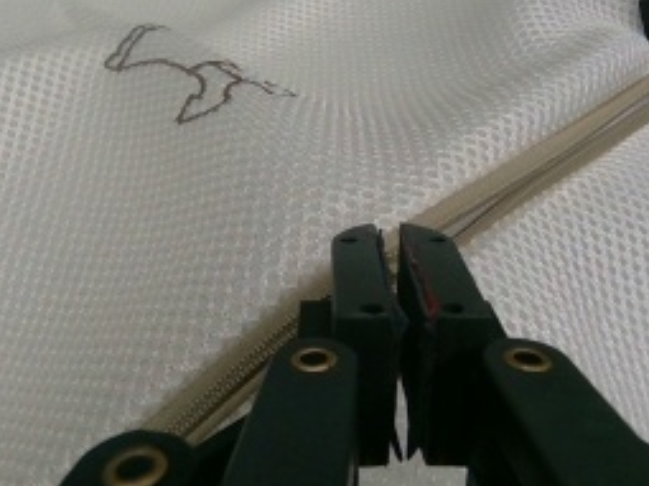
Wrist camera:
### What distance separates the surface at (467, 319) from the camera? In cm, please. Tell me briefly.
Around 7.6cm.

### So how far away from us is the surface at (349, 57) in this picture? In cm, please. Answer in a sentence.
Its depth is about 23.8cm.

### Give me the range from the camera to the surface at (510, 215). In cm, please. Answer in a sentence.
It's 14.9cm away.

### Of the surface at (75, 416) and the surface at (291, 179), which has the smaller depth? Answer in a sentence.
The surface at (75, 416) is nearer the lens.

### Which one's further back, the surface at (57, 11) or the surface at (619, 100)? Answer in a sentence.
The surface at (57, 11) is the more distant one.

